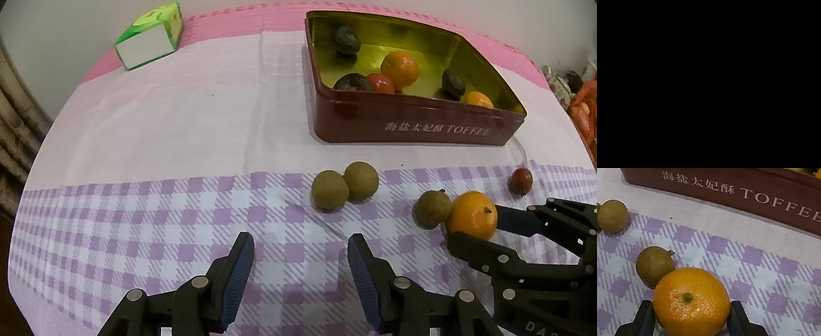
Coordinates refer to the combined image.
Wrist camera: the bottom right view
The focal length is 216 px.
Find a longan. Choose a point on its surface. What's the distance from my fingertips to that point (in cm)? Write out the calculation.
Where the fingertips would meet: pixel (692, 310), depth ≈ 12.9 cm
Longan: pixel (654, 266), depth ≈ 12.4 cm
Forward = object depth - fingertip depth = 12.4 - 12.9 = -0.5 cm
Right of the fingertips ≈ -2.2 cm
Down from the fingertips ≈ -2.8 cm
Distance = √(forward² + right² + down²) = √((-0.5)² + (-2.2)² + (-2.8)²) = 3.6 cm
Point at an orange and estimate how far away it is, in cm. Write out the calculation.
Pixel: (690, 304)
Opposite edges: (652, 300), (729, 309)
Apparent size = √((729 - 652)² + (309 - 300)²) = 78 px
True size ≈ 4.0 cm
Distance = focal length × true size / apparent size = 216 × 4.0 / 78 = 11.1 cm
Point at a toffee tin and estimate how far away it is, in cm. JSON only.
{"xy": [761, 195], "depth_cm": 13.5}
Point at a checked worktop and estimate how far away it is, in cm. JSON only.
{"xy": [796, 279], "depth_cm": 13.0}
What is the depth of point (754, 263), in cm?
13.9
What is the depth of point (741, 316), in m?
0.100
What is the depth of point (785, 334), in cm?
11.7
